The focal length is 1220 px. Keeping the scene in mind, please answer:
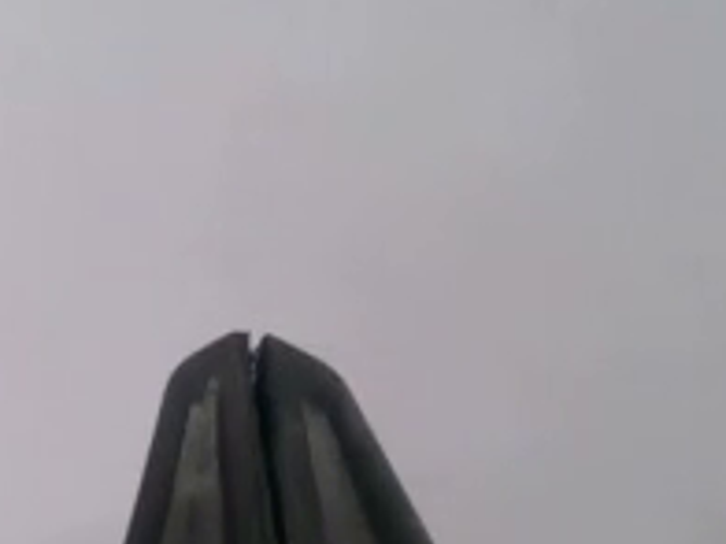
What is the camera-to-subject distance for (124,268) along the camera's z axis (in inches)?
8.88

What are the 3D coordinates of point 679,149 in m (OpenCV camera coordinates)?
(0.057, -0.022, 0.241)

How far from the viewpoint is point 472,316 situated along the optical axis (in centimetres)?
25.0

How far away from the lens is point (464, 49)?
0.220m

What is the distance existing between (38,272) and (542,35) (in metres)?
0.098

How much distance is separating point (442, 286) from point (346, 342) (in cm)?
2.2

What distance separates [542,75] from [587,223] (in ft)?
0.109

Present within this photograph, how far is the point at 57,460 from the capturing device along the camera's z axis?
245mm

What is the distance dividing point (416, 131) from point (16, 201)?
73 mm

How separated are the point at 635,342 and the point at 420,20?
0.088m

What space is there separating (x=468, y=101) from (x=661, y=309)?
66mm

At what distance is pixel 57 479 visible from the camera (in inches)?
9.74

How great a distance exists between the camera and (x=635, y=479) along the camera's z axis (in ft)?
0.933

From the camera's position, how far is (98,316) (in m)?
0.229

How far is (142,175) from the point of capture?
21.7cm

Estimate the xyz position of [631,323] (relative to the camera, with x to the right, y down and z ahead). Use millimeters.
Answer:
(54, 11, 260)

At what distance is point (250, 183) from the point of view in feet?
0.731

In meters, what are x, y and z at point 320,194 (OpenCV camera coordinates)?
(-0.009, -0.014, 0.228)
